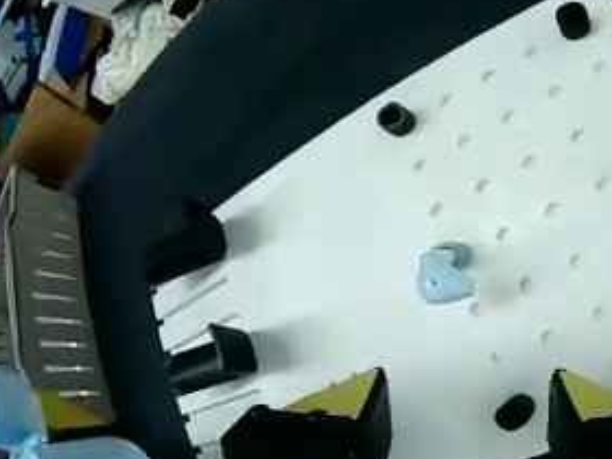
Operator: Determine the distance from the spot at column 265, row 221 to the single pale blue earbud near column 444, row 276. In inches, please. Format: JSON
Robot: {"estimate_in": 4.6}
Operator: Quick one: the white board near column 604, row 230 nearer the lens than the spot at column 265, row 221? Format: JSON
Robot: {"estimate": true}
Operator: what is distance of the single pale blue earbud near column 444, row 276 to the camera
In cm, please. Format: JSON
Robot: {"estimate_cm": 13.0}
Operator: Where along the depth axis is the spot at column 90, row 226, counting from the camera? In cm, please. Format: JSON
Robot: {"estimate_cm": 40.2}
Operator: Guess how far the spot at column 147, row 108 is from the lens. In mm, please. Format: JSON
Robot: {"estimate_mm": 354}
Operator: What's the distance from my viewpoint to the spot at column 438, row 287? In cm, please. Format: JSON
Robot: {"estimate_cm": 13.0}
